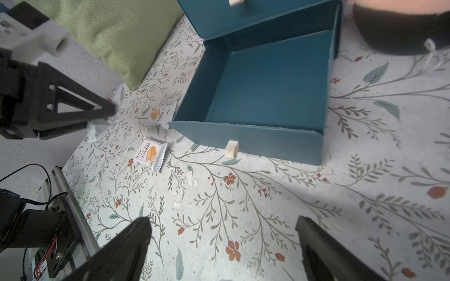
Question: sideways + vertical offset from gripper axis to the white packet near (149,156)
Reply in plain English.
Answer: Aligning the claw with the white packet near (149,156) in the end effector's frame takes 14.1 centimeters left and 7.3 centimeters down.

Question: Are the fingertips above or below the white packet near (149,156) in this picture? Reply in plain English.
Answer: The fingertips appear below the white packet near (149,156) in the picture.

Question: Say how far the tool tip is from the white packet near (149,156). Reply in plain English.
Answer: The distance separating the white packet near (149,156) from the fingertips is 24.4 centimeters.

